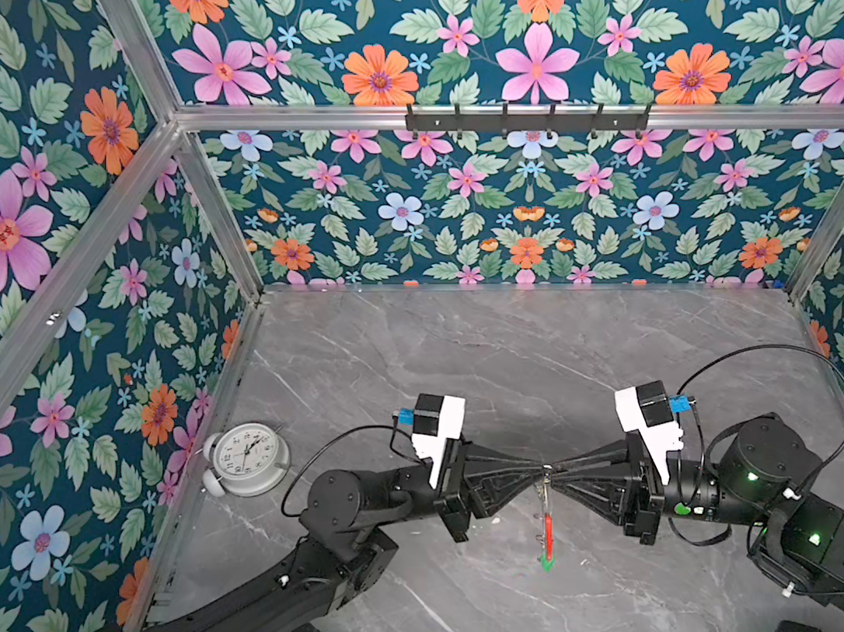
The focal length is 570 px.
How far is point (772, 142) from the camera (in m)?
1.01
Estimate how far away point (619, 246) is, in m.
1.19
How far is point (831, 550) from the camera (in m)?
0.50
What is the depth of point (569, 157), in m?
1.03
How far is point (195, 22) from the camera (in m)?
0.85
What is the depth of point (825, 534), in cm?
50.8
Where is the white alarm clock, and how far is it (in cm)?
(242, 460), 92.7 cm
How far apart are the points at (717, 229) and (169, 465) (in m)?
1.12
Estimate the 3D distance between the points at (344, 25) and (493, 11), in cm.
22.3
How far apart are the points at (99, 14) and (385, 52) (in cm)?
39.5
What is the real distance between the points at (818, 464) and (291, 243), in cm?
103.6
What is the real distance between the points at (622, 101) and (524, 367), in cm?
50.3
